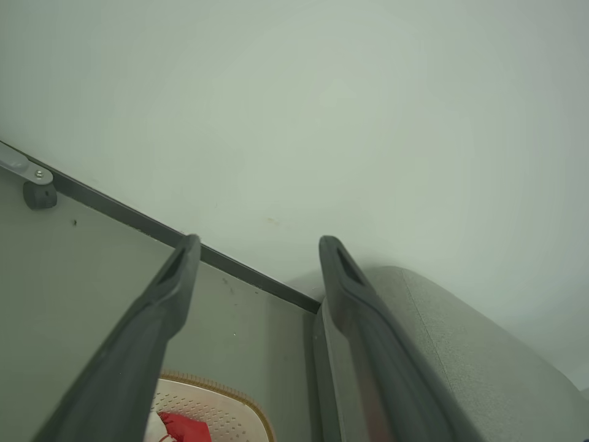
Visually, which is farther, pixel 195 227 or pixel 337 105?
pixel 195 227

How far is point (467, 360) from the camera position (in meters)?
0.553

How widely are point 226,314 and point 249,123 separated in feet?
1.403

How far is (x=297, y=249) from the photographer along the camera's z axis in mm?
738

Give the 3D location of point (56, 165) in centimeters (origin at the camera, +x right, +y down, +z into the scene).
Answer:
(-47.8, -11.4, 54.7)

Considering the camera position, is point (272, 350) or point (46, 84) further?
point (272, 350)

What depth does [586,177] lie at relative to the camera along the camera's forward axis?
0.663 m

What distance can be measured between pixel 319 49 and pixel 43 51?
1.456ft

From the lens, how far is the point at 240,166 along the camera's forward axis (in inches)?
23.23

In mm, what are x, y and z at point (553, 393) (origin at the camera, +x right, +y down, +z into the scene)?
(603, 400, 708)

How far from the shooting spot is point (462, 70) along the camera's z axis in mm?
524

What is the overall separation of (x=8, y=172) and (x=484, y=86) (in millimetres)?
899

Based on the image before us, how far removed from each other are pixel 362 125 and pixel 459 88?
16.6 cm

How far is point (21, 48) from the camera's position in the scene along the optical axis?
423 millimetres

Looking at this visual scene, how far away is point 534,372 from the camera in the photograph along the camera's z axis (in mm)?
707

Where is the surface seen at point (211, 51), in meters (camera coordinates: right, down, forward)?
(-0.130, -0.269, 0.467)

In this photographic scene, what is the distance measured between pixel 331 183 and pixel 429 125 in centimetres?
20.2

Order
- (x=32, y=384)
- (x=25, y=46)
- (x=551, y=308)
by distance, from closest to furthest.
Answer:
(x=32, y=384)
(x=25, y=46)
(x=551, y=308)

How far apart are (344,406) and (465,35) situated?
0.676 meters

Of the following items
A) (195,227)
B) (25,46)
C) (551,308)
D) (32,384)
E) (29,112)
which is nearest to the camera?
(32,384)

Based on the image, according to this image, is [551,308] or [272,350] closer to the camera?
[272,350]

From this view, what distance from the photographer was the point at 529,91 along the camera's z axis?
55.2cm

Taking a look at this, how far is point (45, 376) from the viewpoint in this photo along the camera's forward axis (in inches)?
14.74
